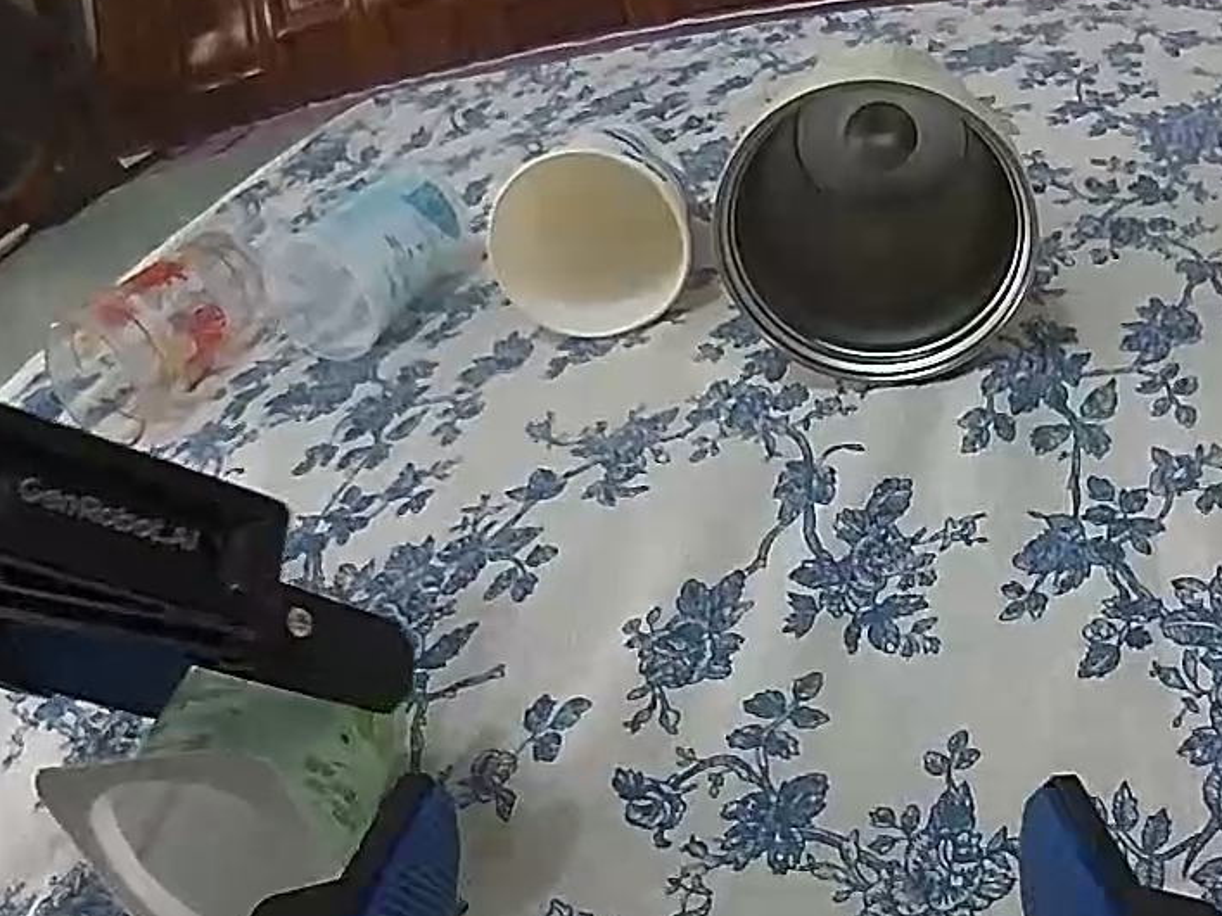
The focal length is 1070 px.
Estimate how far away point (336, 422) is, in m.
0.38
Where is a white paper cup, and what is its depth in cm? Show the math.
Position in the image: (586, 235)
Endpoints: (545, 152), (646, 324)
Apparent size = sqrt((646 - 545)^2 + (324 - 152)^2) = 199 px
True size: about 7.1 cm
Depth = focal length * true size / apparent size = 1070 * 7.1 / 199 = 38.2 cm
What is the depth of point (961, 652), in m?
0.23
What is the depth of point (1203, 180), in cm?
37.6
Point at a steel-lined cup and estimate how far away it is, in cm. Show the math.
Position in the image: (875, 211)
Endpoints: (764, 331), (989, 126)
Apparent size = sqrt((989 - 764)^2 + (331 - 126)^2) = 304 px
True size: about 9.0 cm
Depth = focal length * true size / apparent size = 1070 * 9.0 / 304 = 31.7 cm
